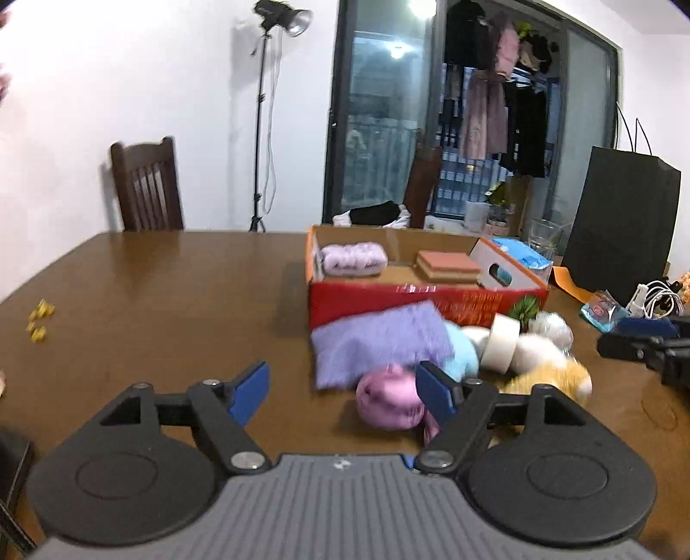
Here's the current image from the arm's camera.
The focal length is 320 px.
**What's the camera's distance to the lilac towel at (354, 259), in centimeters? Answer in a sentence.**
The depth at the lilac towel at (354, 259) is 51.3 cm.

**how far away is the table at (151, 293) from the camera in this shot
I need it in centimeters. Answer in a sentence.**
The estimated depth of the table at (151, 293) from the camera is 42.8 cm.

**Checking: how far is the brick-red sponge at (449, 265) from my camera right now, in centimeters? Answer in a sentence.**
From where the picture was taken, the brick-red sponge at (449, 265) is about 53.1 cm away.

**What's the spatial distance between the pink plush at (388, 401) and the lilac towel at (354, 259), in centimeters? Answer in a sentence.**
distance from the pink plush at (388, 401) to the lilac towel at (354, 259) is roughly 30.6 cm

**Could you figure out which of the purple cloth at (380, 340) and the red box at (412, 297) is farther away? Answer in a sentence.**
Between the purple cloth at (380, 340) and the red box at (412, 297), the greater distance from the camera belongs to the red box.

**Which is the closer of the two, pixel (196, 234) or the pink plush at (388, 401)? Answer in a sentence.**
Measured from the camera, the closer of pixel (196, 234) and the pink plush at (388, 401) is the pink plush at (388, 401).

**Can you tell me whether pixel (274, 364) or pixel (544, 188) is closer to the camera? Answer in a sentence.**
Of the two, pixel (274, 364) and pixel (544, 188), the one nearest the camera is pixel (274, 364).

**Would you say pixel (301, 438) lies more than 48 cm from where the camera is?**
No

